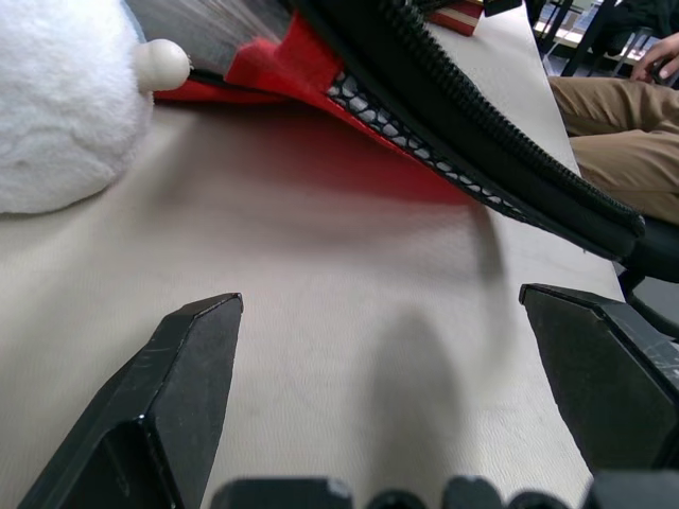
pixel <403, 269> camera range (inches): 5.7
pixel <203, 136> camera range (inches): 6.7
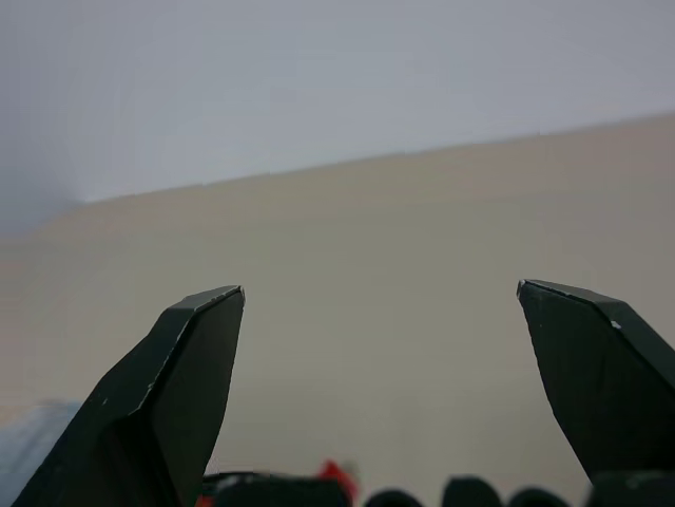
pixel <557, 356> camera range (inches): 3.4
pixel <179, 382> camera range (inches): 2.6
